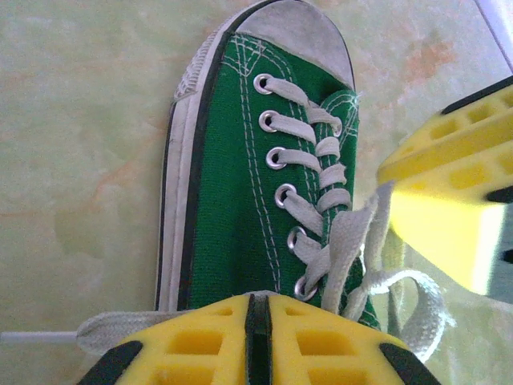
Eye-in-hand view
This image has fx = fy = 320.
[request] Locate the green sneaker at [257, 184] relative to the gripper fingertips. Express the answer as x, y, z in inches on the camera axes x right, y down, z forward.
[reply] (0.0, -1.3, 0.9)
